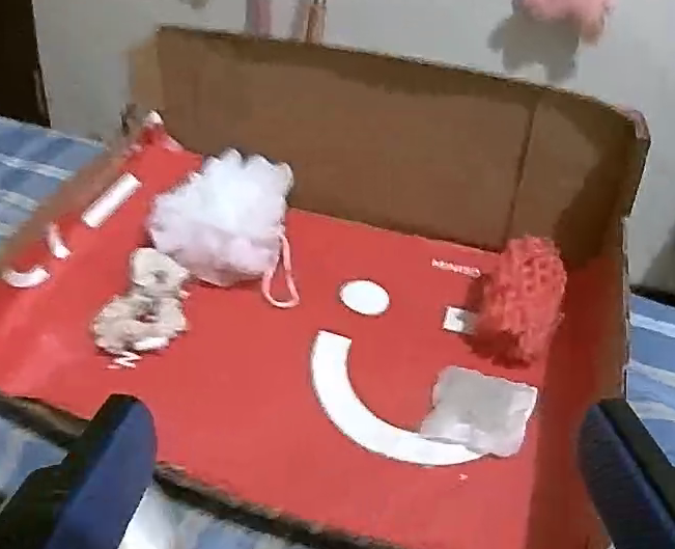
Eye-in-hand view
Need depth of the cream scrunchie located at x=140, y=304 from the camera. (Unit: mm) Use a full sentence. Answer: The photo places the cream scrunchie located at x=140, y=304 at a depth of 384 millimeters.
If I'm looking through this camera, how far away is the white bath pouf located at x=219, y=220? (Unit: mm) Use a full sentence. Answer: By my estimate, the white bath pouf located at x=219, y=220 is 400 millimeters from the camera.
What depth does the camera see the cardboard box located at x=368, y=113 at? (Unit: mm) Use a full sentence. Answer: By my estimate, the cardboard box located at x=368, y=113 is 434 millimeters from the camera.
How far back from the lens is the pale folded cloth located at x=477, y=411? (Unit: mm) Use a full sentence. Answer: In camera coordinates, the pale folded cloth located at x=477, y=411 has a depth of 347 millimeters.
